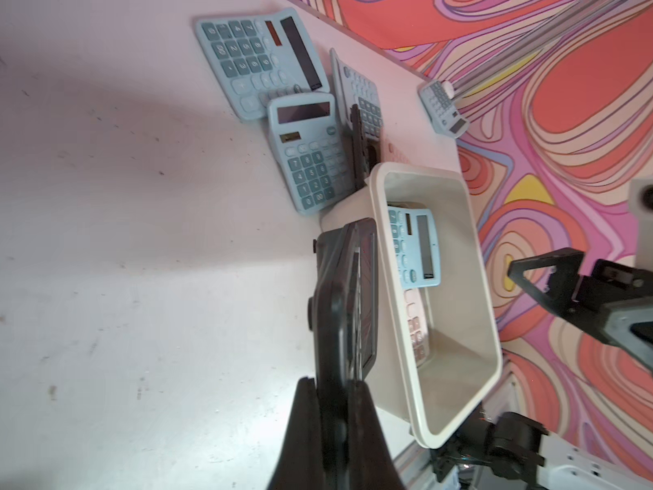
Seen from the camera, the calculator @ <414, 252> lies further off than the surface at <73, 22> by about 13.7 cm.
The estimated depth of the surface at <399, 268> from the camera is 39.7 cm.
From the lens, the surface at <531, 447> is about 41.2 cm away.
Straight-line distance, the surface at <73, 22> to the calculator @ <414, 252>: 45.1 cm.
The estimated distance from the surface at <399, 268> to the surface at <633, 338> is 25.4 cm.
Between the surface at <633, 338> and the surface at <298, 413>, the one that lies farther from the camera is the surface at <633, 338>.
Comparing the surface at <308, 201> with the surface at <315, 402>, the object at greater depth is the surface at <308, 201>.
